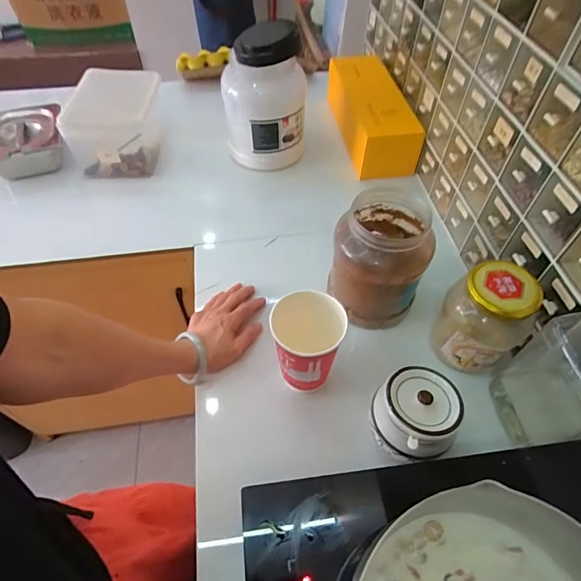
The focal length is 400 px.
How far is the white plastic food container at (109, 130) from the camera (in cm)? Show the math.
Edges: (107, 69), (107, 179)
Physical size ≈ 23.3 cm
Size in pixels = 179 - 69 = 110 px
Depth = focal length * physical size / size in pixels = 400 * 23.3 / 110 = 84.7 cm
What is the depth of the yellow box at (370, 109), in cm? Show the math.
Edges: (350, 56), (398, 177)
Physical size ≈ 28.4 cm
Size in pixels = sqrt((398 - 350)^2 + (177 - 56)^2) = 130 px
Depth = focal length * physical size / size in pixels = 400 * 28.4 / 130 = 87.4 cm
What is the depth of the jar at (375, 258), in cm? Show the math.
Edges: (381, 187), (381, 329)
Physical size ≈ 20.5 cm
Size in pixels = 329 - 187 = 142 px
Depth = focal length * physical size / size in pixels = 400 * 20.5 / 142 = 57.7 cm
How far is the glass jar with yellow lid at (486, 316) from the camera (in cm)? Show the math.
Edges: (441, 360), (529, 273)
Physical size ≈ 16.2 cm
Size in pixels = sqrt((529 - 441)^2 + (360 - 273)^2) = 124 px
Depth = focal length * physical size / size in pixels = 400 * 16.2 / 124 = 52.3 cm
